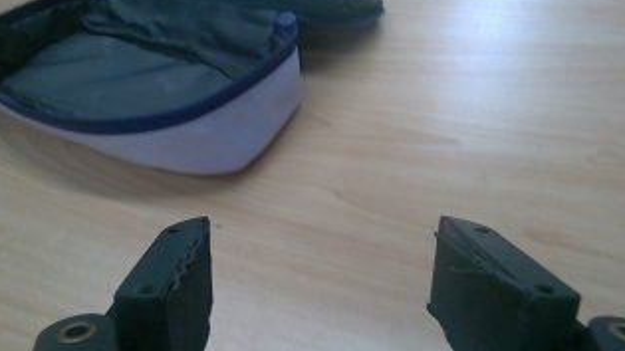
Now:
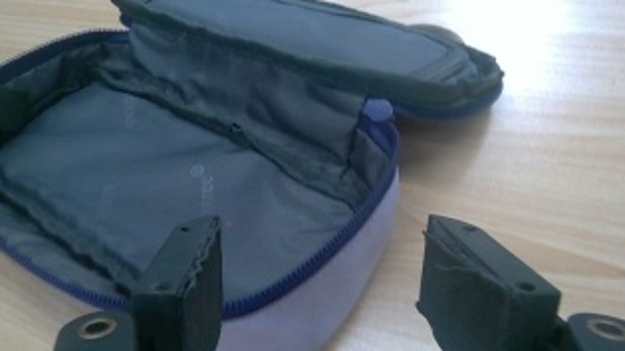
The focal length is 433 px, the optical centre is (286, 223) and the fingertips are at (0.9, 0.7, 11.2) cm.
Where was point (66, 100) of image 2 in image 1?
[56, 44]
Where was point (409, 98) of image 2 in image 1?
[306, 7]
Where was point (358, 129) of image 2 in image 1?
[274, 36]
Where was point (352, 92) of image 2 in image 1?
[268, 8]
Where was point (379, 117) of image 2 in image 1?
[287, 23]
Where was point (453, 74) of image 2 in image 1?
out of view
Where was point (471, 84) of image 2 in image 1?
out of view
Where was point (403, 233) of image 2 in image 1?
[312, 109]
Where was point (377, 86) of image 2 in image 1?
[284, 1]
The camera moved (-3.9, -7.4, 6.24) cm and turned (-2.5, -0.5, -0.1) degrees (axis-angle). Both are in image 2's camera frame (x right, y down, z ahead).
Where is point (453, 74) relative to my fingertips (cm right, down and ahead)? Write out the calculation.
Match in image 1: out of view, so can't triangulate
Depth by eye ~ 18.7 cm
Right of the camera = (x - centre x) * depth / focal length = (453 - 286) * 18.7 / 433 = 7.2 cm
Down from the camera = (y - centre y) * depth / focal length = (74 - 223) * 18.7 / 433 = -6.4 cm
Offset = (right, down, depth) - fingertips = (7.2, -6.4, 18.7) - (0.9, 0.7, 11.2) = (6.3, -7.1, 7.5) cm
Between the fingers? no
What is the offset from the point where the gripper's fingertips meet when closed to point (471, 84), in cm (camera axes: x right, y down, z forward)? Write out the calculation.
Match in image 1: out of view, so can't triangulate
Depth by eye ~ 19.0 cm
Right of the camera = (x - centre x) * depth / focal length = (471 - 286) * 19.0 / 433 = 8.1 cm
Down from the camera = (y - centre y) * depth / focal length = (84 - 223) * 19.0 / 433 = -6.1 cm
Offset = (right, down, depth) - fingertips = (8.1, -6.1, 19.0) - (0.9, 0.7, 11.2) = (7.2, -6.8, 7.8) cm
Between the fingers? no
